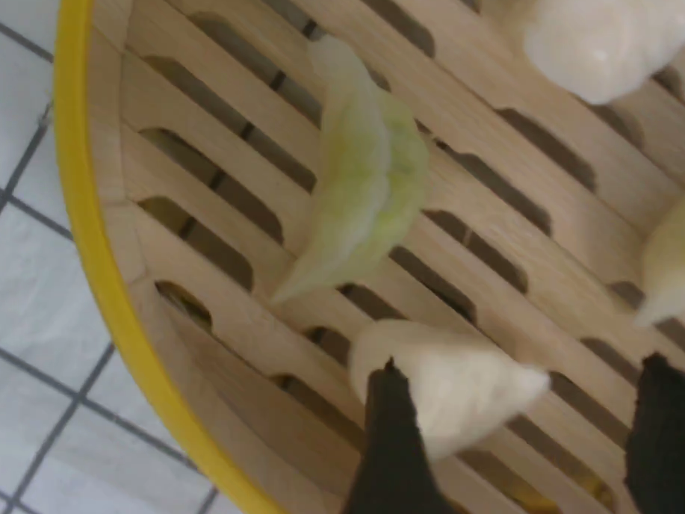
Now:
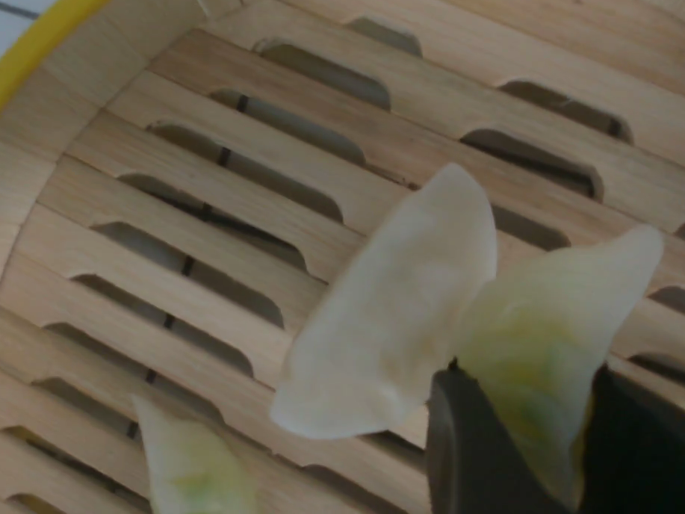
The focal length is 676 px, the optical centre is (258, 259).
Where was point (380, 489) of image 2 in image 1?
[533, 189]
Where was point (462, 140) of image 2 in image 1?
out of view
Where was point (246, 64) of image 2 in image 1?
out of view
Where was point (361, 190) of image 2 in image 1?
out of view
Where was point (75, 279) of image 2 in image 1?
out of view
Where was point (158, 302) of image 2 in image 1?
out of view
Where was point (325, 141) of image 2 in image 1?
out of view
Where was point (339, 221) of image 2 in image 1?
out of view
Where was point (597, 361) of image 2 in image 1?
out of view
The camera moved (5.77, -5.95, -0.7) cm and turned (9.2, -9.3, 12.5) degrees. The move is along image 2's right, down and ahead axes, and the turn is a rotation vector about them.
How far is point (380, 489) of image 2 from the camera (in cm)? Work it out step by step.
In image 1: (533, 189)
Lens distortion: small
With the camera's turn undone = (533, 189) rotated by (-9.2, 9.3, -12.5) degrees = (654, 221)
Shift in x = 654 - 380 = 274 px
Pixels from centre = 654 - 258 = 396 px
Depth = (focal length * move right - pixels from centre * move ahead) / shift = (676 * 5.77 - 396 * (-0.7)) / 274 = (3900.52 - (-277.2)) / 274 = 4177.72 / 274 = 15.2 cm
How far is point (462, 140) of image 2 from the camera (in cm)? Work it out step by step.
In image 1: out of view, so can't triangulate
Depth ~ 15.7 cm
